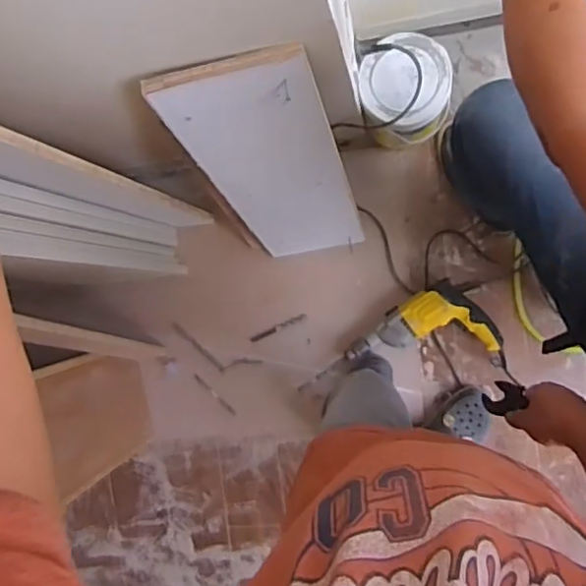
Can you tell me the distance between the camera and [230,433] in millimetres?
1471

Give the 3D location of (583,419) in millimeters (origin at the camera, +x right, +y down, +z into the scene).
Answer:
(307, 134, 629)

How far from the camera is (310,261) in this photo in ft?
4.479

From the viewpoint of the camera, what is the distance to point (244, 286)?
1.398 m

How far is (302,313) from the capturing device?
139.6 cm

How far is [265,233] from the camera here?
122.5 centimetres

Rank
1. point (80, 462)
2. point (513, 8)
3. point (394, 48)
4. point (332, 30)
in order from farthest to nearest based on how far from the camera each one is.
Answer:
point (80, 462) > point (394, 48) > point (332, 30) > point (513, 8)

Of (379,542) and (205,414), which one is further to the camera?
(205,414)

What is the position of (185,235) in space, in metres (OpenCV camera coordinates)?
(-0.255, -0.136, 1.407)

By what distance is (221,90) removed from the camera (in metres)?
0.785

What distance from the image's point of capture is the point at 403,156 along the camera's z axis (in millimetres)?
1303

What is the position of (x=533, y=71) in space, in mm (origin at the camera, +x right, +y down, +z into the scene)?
(221, -204, 548)

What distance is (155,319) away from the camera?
145.9cm

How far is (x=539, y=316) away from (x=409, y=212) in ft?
1.180

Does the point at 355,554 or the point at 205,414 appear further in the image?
the point at 205,414

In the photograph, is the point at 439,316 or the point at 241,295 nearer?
the point at 439,316

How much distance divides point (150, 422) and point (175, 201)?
23.47 inches

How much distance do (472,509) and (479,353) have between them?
0.971m

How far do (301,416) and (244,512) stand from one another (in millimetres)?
297

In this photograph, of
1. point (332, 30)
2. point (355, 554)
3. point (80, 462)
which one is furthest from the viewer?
point (80, 462)

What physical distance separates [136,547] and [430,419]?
0.861 meters

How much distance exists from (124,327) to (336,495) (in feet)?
3.756

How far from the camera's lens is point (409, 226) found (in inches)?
52.20
